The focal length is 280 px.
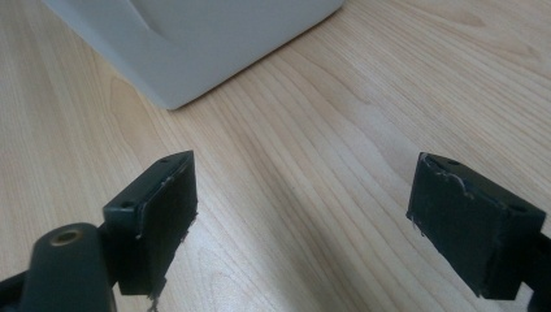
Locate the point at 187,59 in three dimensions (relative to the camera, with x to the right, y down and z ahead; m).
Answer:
(-0.050, -0.056, 0.162)

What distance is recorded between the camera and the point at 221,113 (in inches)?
7.43

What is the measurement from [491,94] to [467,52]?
0.032m

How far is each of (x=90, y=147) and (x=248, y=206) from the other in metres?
0.126

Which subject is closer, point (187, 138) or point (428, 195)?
point (428, 195)

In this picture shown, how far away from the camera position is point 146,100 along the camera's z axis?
20.5cm

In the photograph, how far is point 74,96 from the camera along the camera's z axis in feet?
0.722

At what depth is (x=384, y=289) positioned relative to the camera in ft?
0.433

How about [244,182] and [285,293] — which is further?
[244,182]

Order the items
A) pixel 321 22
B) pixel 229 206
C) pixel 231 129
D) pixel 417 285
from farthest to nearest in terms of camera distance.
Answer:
pixel 321 22 → pixel 231 129 → pixel 229 206 → pixel 417 285

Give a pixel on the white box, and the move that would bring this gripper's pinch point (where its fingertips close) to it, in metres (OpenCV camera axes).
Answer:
(195, 44), offset (-0.053, -0.071, 0.045)

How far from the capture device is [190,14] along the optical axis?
0.143 meters

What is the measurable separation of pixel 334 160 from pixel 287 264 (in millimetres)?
62

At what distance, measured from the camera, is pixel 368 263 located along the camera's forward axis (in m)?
0.138

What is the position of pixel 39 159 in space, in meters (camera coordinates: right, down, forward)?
(-0.169, 0.002, 0.201)

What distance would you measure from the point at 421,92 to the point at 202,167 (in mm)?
141

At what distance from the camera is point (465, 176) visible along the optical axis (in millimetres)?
76

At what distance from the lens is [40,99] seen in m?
0.226
